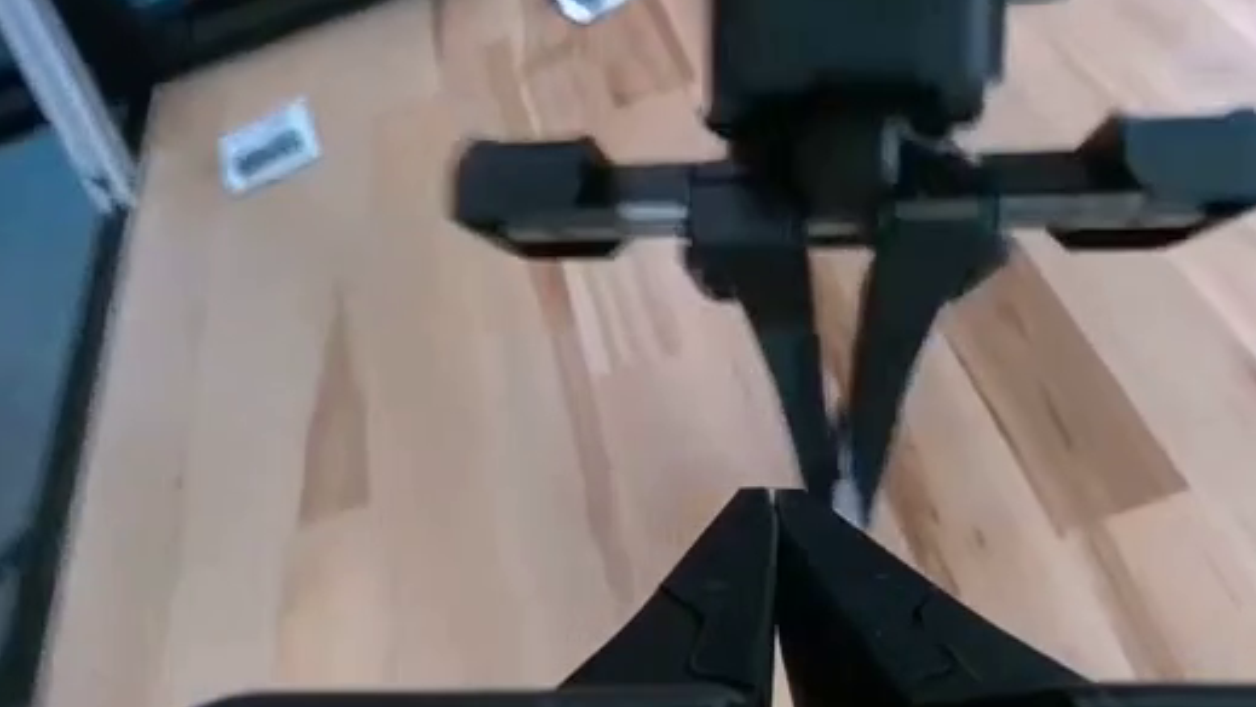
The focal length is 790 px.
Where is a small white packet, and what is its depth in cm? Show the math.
Position in the image: (269, 148)
Edges: (224, 171), (313, 127)
Size in the image = √((313 − 224)² + (171 − 127)²) = 99 px
True size ≈ 5.4 cm
Distance = focal length × true size / size in the image = 790 × 5.4 / 99 = 43.1 cm
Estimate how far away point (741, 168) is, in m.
0.181
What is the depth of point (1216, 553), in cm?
22.9
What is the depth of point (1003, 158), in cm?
17.4
